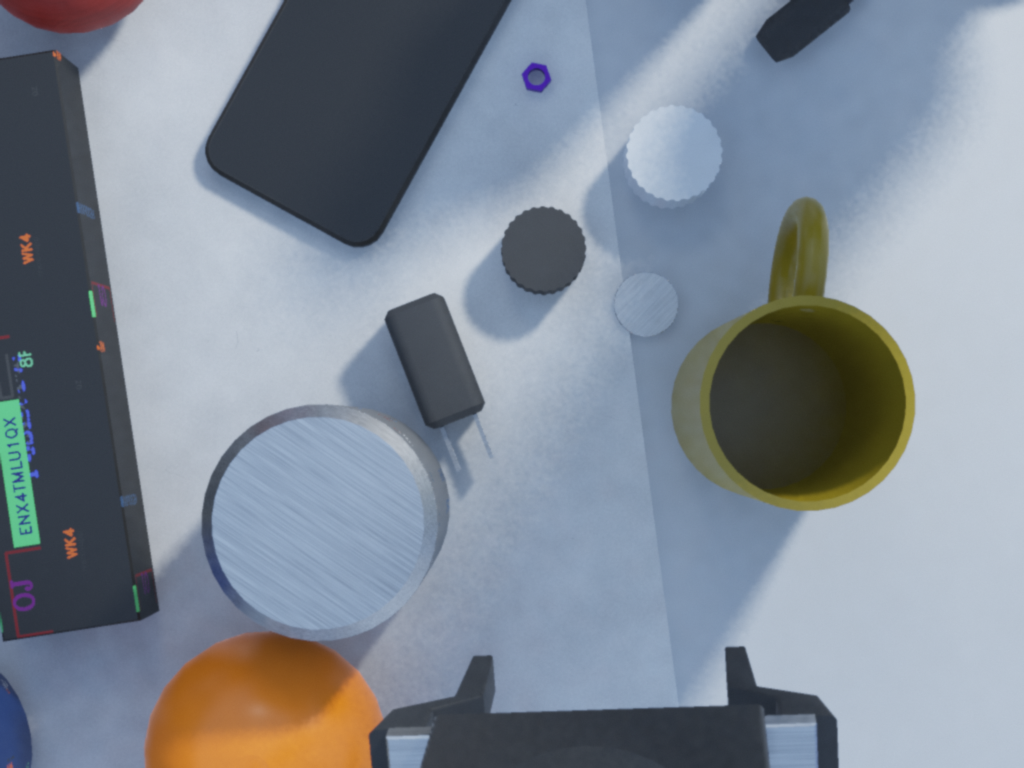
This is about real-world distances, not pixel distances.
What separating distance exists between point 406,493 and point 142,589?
135 mm

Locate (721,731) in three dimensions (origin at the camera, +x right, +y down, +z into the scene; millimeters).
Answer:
(46, 77, 427)

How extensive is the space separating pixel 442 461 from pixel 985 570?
0.20 metres

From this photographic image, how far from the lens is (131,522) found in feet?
2.24

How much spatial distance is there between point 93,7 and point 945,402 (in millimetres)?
336

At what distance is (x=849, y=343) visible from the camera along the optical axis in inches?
25.66

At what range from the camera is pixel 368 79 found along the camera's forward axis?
705mm

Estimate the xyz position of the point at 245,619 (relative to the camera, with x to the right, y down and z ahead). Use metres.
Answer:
(-0.098, 0.086, 0.710)

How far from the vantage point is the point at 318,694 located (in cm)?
64.4

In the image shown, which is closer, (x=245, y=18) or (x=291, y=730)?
(x=291, y=730)

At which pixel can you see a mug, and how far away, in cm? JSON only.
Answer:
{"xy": [796, 387], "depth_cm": 70.8}

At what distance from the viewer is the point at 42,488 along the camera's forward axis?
674 millimetres

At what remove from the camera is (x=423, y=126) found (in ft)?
2.31

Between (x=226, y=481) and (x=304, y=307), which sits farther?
(x=304, y=307)

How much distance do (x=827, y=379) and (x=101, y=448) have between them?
0.860ft

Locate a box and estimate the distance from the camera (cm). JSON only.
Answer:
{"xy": [61, 376], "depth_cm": 67.5}

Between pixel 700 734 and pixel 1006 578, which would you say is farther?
pixel 1006 578

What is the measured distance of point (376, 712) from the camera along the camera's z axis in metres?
0.66

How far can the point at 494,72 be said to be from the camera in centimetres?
71.3
